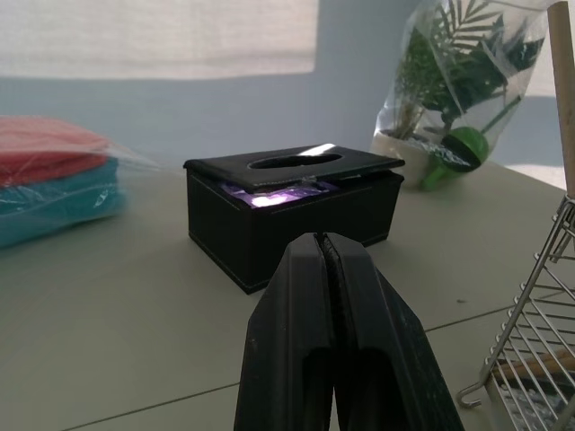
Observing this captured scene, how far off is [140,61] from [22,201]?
1.180 feet

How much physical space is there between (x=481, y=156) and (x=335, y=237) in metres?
0.496

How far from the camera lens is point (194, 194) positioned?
1.041 ft

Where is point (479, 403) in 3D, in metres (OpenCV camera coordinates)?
(0.118, 0.115, 0.216)

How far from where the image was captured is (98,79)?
1.825 feet

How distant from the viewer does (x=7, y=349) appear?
8.90 inches

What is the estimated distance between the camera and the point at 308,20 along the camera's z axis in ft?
2.176

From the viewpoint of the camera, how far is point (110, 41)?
54.7 cm

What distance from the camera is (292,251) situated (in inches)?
3.10

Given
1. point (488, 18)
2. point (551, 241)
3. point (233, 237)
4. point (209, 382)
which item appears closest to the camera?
point (551, 241)

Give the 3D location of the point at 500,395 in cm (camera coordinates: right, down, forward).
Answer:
(12.0, 10.1, 19.7)

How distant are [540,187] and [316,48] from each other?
49.1 cm

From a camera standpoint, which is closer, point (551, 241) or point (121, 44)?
point (551, 241)

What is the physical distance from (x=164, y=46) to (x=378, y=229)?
18.37 inches

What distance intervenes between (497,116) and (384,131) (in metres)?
0.160

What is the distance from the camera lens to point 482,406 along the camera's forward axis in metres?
0.215

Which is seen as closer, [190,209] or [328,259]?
[328,259]

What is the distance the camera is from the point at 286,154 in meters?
0.361

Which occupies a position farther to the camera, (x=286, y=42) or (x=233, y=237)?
(x=286, y=42)

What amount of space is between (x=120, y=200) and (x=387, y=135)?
1.245 ft

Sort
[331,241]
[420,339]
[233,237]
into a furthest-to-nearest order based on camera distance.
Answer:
[233,237] → [331,241] → [420,339]

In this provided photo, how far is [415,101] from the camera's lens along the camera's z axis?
0.515 metres

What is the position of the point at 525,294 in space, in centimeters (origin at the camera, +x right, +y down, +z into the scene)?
(12.0, 4.0, 17.8)
